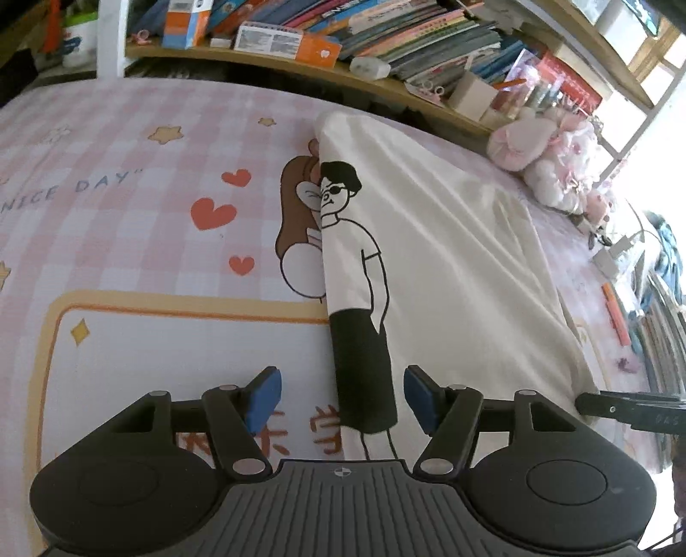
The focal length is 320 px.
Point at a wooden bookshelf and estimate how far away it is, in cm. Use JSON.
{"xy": [389, 89], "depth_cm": 39.2}
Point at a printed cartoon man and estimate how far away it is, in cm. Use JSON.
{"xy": [358, 302], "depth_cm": 19.1}
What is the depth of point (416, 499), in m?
0.050
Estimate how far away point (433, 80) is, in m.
0.432
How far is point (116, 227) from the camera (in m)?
0.176
